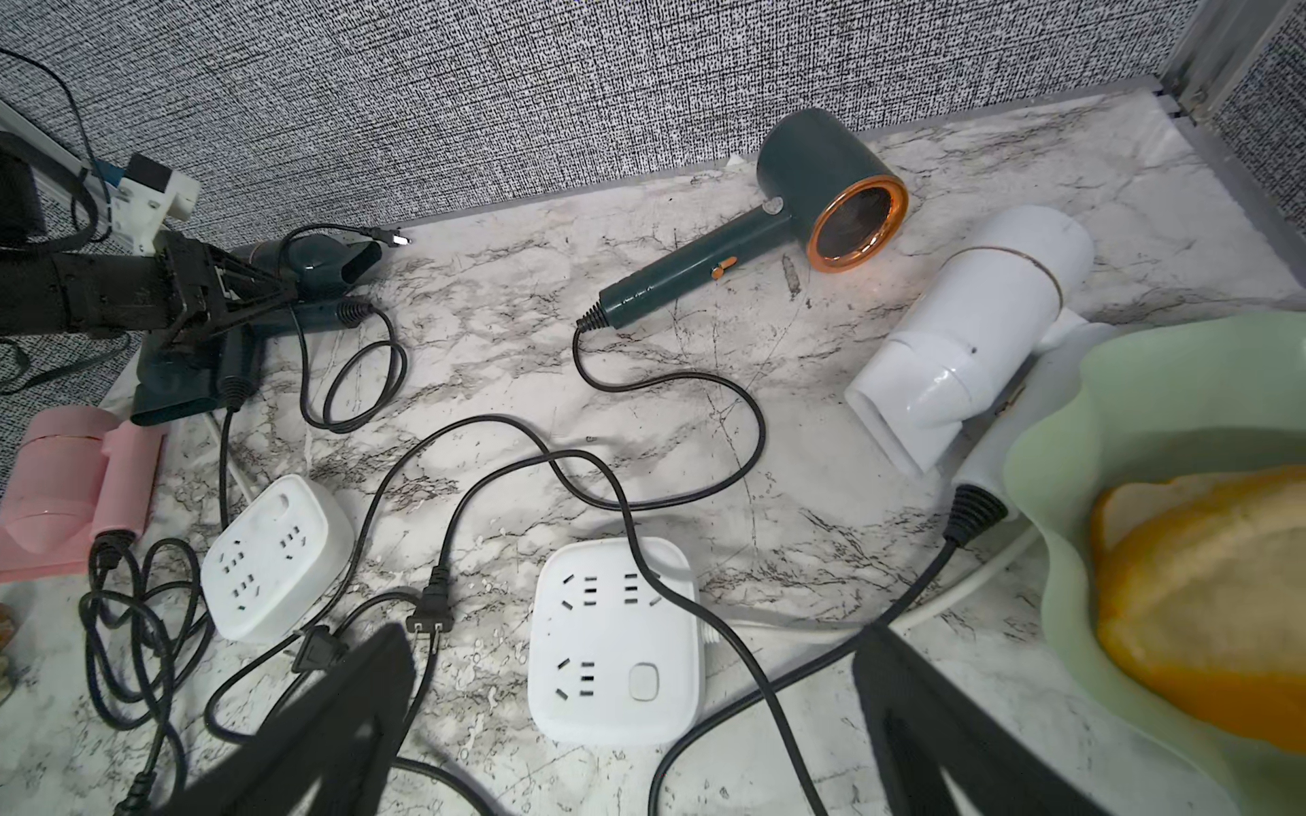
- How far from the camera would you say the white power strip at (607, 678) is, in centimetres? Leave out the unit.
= 24.8
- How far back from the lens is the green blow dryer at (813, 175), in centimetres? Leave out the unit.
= 33.7
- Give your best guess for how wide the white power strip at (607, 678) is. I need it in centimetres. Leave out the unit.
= 10.2
